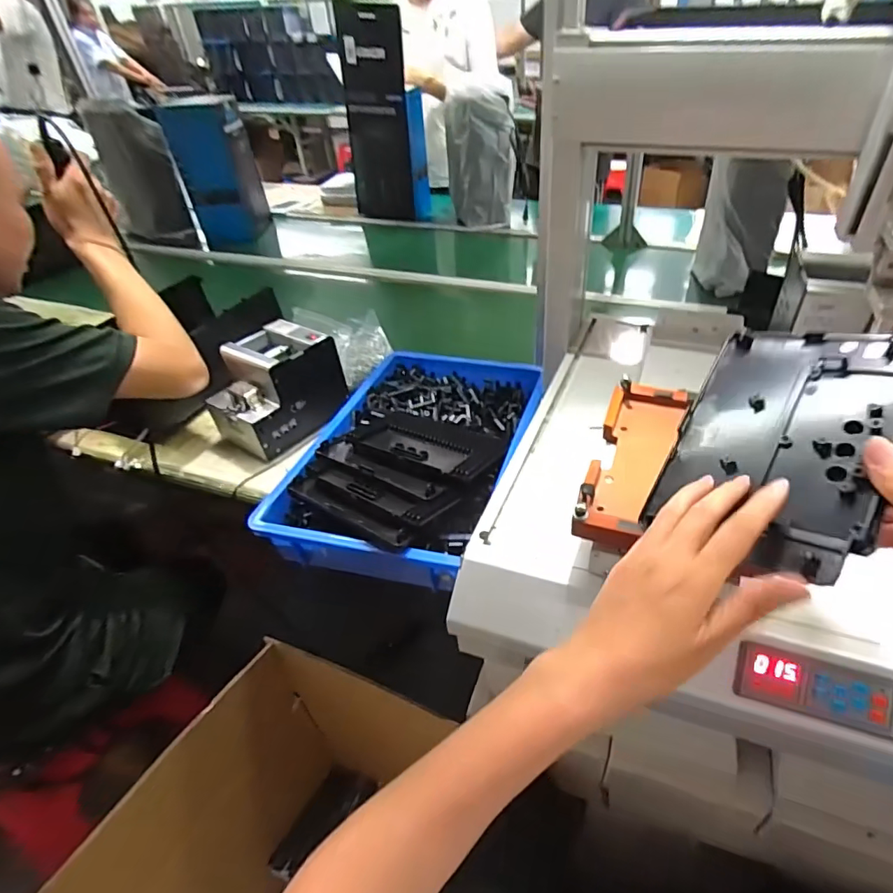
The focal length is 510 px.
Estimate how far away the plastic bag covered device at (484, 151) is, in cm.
157.6
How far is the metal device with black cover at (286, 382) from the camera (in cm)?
85.0
